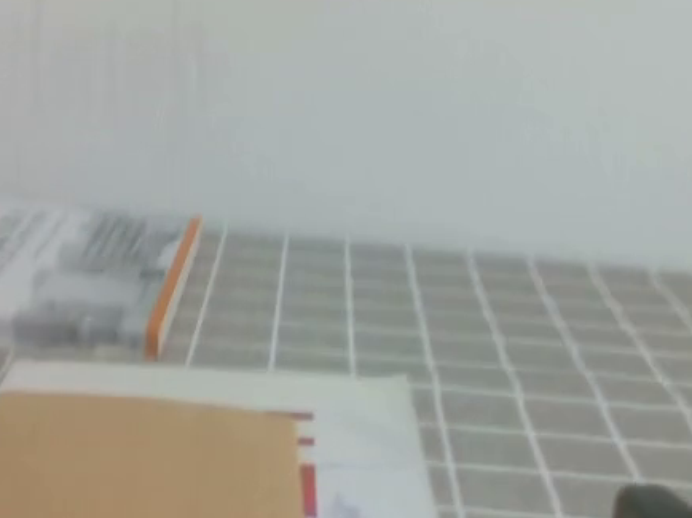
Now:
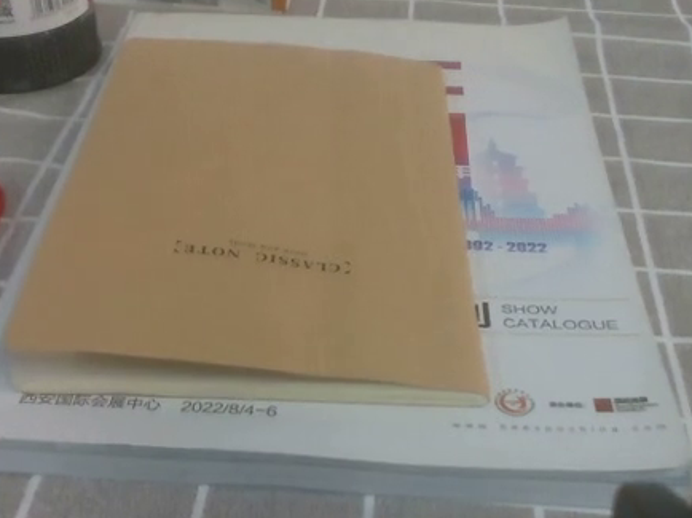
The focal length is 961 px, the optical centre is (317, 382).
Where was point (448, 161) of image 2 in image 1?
[297, 516]
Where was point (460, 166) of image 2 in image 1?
out of view
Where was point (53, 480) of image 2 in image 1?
out of view
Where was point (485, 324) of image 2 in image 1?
out of view
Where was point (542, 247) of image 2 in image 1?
out of view
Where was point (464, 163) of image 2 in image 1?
[313, 515]
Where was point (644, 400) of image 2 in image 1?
out of view
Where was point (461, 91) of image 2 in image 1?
[312, 442]
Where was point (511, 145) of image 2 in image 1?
[355, 498]
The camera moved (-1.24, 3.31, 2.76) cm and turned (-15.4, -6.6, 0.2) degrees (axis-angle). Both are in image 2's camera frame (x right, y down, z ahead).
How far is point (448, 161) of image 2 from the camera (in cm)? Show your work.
Same point in image 1: (297, 516)
Lens distortion: small
Corrected for the turn = (297, 516) rotated by (15.4, 6.6, -0.2) degrees = (409, 256)
Parallax in y = 256 - 161 = 95 px
Pixels from centre = 256 - 382 = -126 px
Depth = (focal length * move down - pixels from centre * move ahead) / parallax = (961 * 3.31 - (-126) * 2.76) / 95 = (3180.91 - (-347.76)) / 95 = 3528.67 / 95 = 37.1 cm
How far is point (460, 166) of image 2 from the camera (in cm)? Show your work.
Same point in image 1: out of view, so can't triangulate
Depth by eye: about 38.1 cm
